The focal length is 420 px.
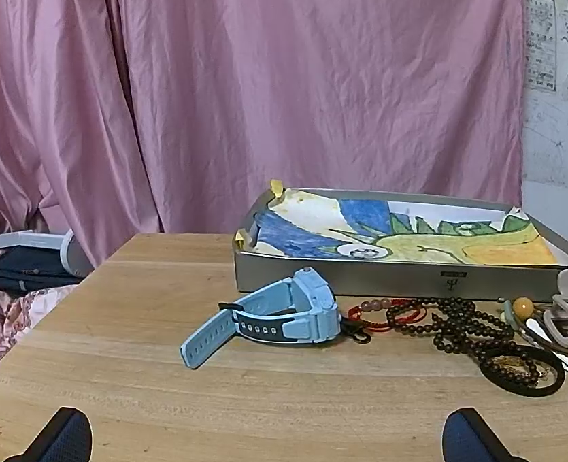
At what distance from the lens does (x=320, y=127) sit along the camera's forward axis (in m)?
0.96

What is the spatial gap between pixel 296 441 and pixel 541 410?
15.3 centimetres

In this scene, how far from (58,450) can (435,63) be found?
3.279ft

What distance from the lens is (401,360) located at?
0.852 feet

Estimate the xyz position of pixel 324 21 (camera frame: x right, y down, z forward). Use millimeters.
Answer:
(97, -487, 879)

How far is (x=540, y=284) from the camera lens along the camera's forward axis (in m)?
0.32

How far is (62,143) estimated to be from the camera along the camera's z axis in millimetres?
780

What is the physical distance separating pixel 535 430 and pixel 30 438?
0.29 m

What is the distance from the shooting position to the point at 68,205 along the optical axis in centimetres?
78.1

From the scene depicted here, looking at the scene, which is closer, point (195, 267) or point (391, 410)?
point (391, 410)

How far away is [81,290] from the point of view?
1.167ft

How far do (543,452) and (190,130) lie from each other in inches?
36.58

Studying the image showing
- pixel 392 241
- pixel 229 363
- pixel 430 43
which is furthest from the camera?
pixel 430 43

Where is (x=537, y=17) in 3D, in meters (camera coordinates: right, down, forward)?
(0.667, -0.594, 0.858)

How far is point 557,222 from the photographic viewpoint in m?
1.01

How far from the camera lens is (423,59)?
875mm

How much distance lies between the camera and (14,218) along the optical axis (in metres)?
1.03

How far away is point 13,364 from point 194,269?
0.20 meters

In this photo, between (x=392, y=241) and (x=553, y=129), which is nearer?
(x=392, y=241)

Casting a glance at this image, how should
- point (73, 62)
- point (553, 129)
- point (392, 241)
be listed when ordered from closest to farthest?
point (392, 241)
point (73, 62)
point (553, 129)

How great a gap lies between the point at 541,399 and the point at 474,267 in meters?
0.13

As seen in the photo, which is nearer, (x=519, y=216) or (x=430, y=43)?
(x=519, y=216)

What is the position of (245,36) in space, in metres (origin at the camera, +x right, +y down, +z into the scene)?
(-0.085, -0.471, 0.926)
